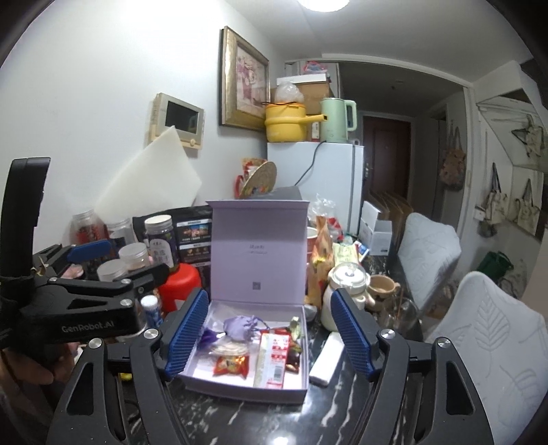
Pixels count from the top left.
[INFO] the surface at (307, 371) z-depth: 29.7 cm
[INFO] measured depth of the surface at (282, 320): 48.1 cm
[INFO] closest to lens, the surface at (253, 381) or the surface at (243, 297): the surface at (253, 381)
